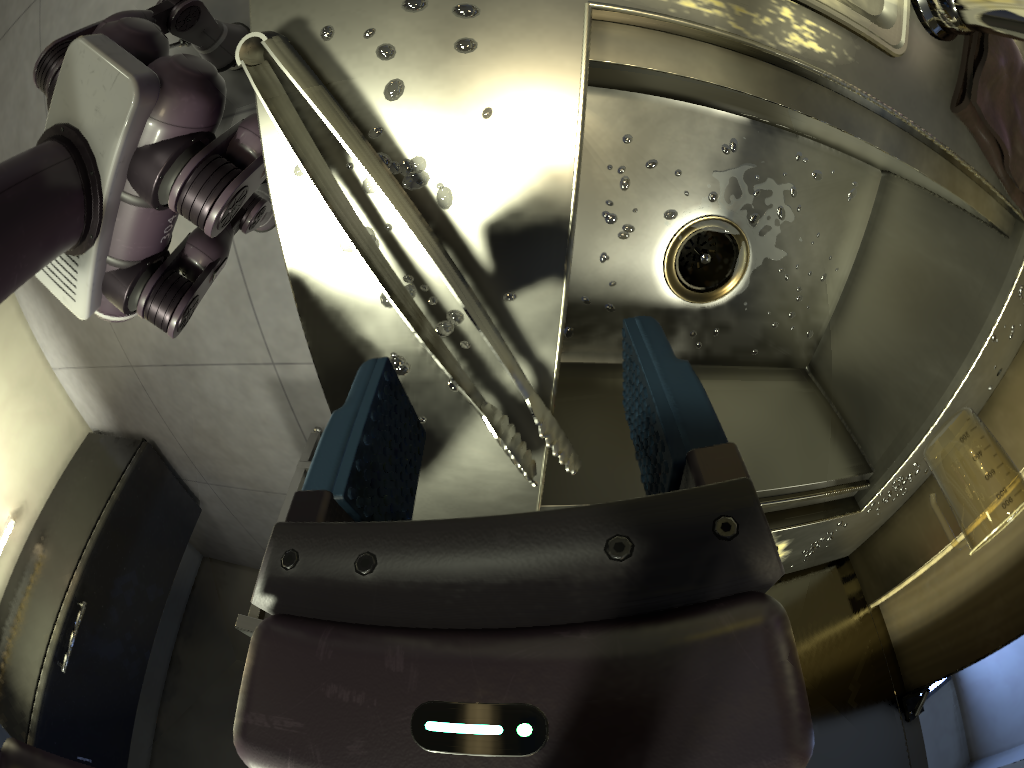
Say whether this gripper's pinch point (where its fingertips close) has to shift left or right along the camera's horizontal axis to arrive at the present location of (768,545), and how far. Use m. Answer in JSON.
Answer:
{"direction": "right", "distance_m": 0.040}

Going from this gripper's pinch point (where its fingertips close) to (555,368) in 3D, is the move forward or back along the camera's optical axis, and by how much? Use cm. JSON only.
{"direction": "forward", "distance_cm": 9.2}

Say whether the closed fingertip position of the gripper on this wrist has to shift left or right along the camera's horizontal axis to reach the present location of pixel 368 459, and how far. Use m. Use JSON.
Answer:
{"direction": "left", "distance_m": 0.037}

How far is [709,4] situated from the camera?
10.0 cm

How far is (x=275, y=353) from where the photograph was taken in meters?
1.183

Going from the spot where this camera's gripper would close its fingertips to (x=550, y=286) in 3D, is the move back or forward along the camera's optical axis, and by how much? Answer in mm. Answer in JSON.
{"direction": "forward", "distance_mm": 59}

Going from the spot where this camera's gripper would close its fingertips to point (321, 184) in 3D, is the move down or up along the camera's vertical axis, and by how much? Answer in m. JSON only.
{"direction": "up", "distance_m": 0.083}

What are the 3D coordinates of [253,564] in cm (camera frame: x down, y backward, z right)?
(134.1, -239.8, -192.0)

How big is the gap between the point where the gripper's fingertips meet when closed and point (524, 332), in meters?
0.081

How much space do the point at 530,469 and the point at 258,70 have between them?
0.270 m

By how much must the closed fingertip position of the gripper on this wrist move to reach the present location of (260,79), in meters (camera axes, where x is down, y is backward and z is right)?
(-0.123, 0.021, -0.102)

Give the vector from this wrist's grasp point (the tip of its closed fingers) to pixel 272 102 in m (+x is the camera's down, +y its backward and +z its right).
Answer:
(-0.114, 0.014, -0.097)

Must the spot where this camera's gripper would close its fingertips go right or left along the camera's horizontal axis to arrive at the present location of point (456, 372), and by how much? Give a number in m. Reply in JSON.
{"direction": "left", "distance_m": 0.029}

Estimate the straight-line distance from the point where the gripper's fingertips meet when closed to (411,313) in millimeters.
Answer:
82

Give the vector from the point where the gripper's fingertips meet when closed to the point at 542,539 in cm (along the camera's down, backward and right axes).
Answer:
(2.6, 6.9, 0.5)

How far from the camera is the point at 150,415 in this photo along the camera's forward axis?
4.515 ft

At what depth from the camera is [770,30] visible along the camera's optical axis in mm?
102

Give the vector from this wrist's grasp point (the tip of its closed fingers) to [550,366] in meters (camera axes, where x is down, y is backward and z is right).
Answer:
(-0.009, -0.091, 0.021)
